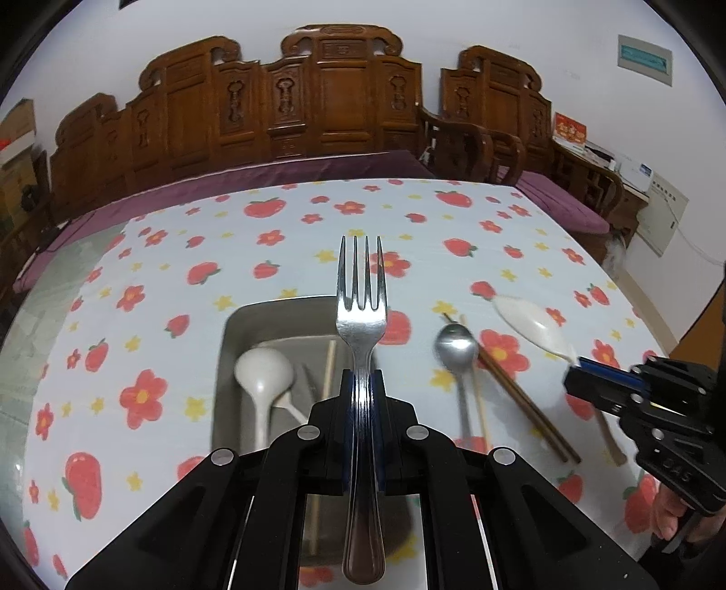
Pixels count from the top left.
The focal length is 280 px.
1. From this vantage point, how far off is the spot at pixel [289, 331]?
26.6 cm.
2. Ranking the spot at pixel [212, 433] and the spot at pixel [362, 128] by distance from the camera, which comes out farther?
The spot at pixel [362, 128].
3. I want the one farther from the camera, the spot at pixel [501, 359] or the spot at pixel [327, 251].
The spot at pixel [327, 251].
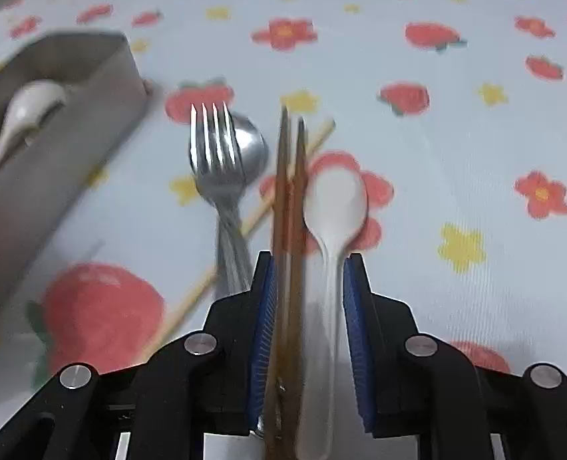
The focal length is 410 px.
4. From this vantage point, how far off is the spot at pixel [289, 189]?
22.0 cm.
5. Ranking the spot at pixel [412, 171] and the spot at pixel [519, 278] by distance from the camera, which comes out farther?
The spot at pixel [412, 171].
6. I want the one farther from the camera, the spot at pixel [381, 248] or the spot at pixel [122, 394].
The spot at pixel [381, 248].
